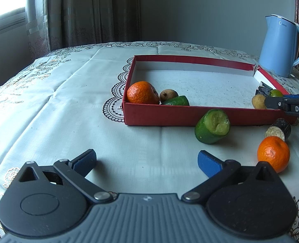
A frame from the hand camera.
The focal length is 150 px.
What's the z-distance of the tablecloth at [58, 107] from the camera in centimetres? Tell me briefly.

It's 21.9 centimeters away.

What's the z-distance of the spot at [130, 41] from the camera in centimetres? Tell me briefly.

It's 116.6 centimeters away.

What's the z-distance of the spot at [69, 38] from the camera in centimetres? Tell me briefly.

It's 60.7 centimeters away.

What's the z-distance of the spot at [222, 140] from the camera in centimetres? Tell me briefly.

It's 17.3 centimeters away.

